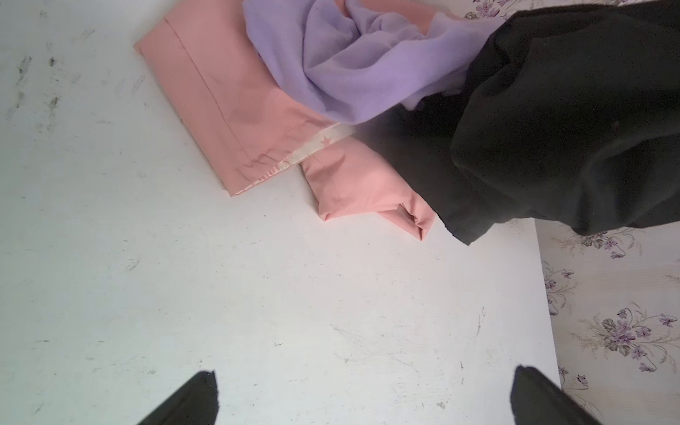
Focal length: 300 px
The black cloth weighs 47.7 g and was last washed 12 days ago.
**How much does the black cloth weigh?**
The black cloth weighs 47.7 g.

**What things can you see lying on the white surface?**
Pink, purple and black cloths

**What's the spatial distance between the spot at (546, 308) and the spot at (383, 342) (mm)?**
Around 488 mm, point to point.

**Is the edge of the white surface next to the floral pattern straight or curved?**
Straight

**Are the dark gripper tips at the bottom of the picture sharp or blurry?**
Blurry

